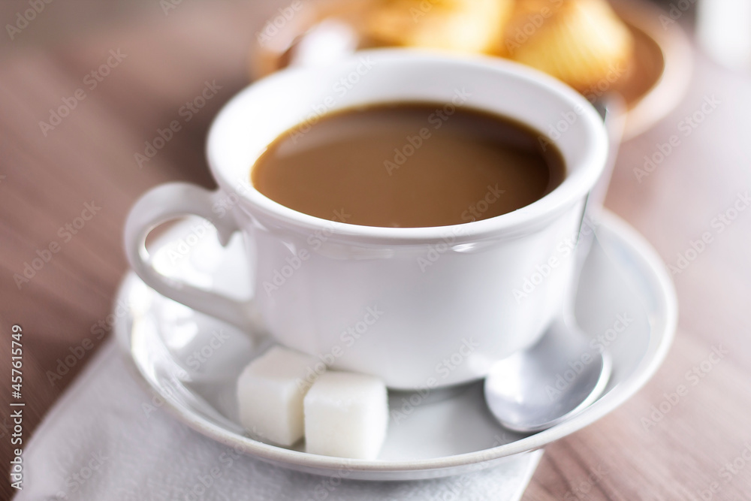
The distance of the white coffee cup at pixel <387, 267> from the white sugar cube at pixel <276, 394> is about 40 mm.
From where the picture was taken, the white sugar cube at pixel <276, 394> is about 231 mm away.
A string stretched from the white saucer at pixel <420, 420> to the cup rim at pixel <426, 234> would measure 55 mm.
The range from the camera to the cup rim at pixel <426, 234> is 214 mm.
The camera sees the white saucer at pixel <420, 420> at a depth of 245 mm.
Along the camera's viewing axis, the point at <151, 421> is 244 mm out.
